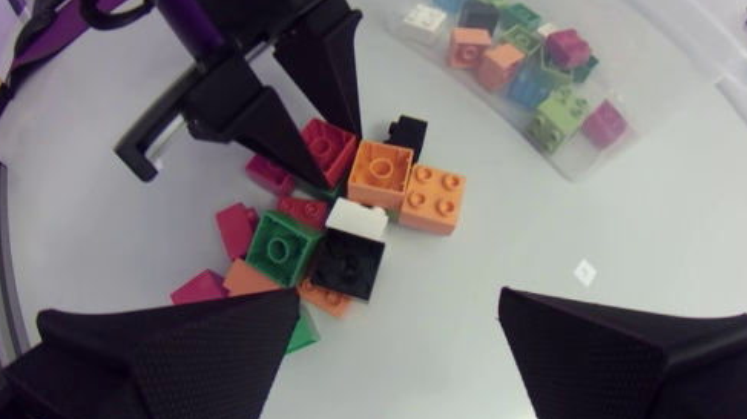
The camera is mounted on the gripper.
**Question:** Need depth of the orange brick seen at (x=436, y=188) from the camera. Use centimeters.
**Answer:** 19.5 centimeters from the camera.

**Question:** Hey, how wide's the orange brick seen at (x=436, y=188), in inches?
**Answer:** Looks like 1.1 inches.

